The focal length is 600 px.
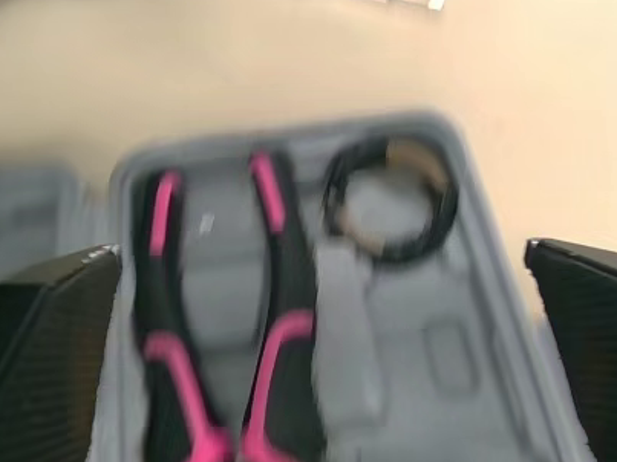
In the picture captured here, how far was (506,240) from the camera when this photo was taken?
0.21m

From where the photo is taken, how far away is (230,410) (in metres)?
0.18

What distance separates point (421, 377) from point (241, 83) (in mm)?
133

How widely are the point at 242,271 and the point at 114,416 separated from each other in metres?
0.06

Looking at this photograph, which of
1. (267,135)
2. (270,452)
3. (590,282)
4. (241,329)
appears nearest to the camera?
(590,282)

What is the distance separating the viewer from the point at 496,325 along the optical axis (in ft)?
0.60

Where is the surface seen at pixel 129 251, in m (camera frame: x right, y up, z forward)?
(-0.058, -0.007, 0.192)

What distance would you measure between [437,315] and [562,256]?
9.8 centimetres

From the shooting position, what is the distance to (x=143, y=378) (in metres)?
0.18

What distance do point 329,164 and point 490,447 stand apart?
101 millimetres

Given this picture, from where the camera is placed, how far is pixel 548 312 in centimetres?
9.9

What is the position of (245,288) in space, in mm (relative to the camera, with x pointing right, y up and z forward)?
(-20, -18, 193)

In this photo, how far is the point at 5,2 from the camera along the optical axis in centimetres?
26.1

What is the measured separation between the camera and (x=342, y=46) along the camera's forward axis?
252mm

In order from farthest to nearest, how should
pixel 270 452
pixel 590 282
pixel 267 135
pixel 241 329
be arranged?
pixel 267 135 > pixel 241 329 > pixel 270 452 > pixel 590 282

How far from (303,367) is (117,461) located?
0.06 m

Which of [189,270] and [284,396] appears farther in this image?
[189,270]

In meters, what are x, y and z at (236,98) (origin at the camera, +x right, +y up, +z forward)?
(-0.029, 0.053, 0.236)

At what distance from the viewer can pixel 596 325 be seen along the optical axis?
0.273 feet

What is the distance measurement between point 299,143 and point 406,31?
0.268ft

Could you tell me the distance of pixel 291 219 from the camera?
0.19 meters

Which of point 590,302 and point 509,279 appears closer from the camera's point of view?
point 590,302

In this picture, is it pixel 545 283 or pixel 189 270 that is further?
pixel 189 270
